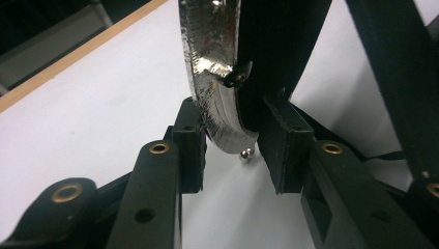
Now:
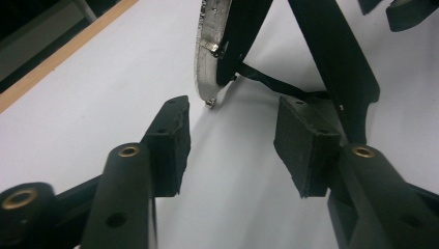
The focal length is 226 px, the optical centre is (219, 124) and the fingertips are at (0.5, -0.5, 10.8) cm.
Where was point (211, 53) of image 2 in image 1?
[220, 80]
